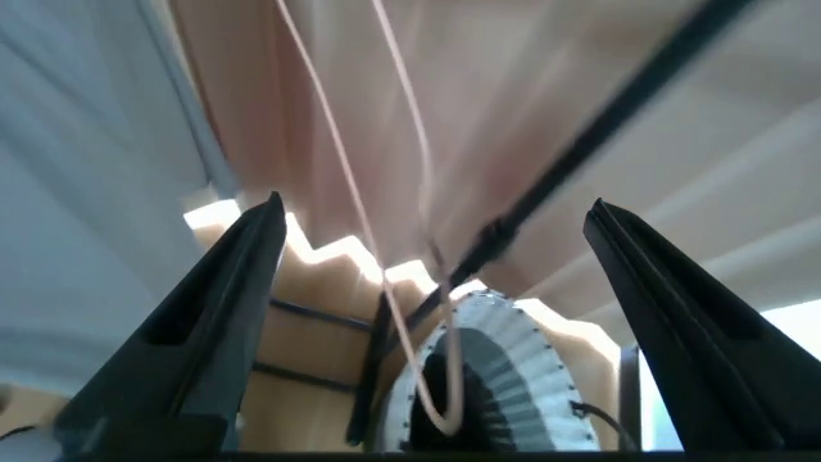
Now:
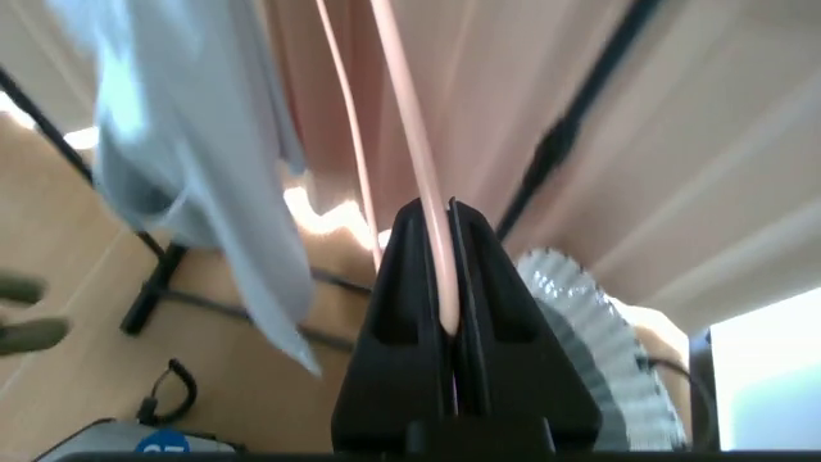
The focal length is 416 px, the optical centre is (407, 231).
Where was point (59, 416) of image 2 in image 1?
out of view
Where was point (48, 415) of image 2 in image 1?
out of view
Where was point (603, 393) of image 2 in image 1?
[538, 424]
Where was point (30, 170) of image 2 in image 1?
out of view
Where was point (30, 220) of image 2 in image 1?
out of view
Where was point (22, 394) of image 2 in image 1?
out of view
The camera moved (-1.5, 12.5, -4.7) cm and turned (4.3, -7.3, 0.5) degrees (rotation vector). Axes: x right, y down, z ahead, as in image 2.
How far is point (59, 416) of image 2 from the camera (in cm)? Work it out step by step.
Match in image 1: out of view, so can't triangulate
Depth ~ 90.6 cm
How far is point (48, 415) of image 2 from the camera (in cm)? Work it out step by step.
Match in image 1: out of view, so can't triangulate
Depth ~ 90.5 cm
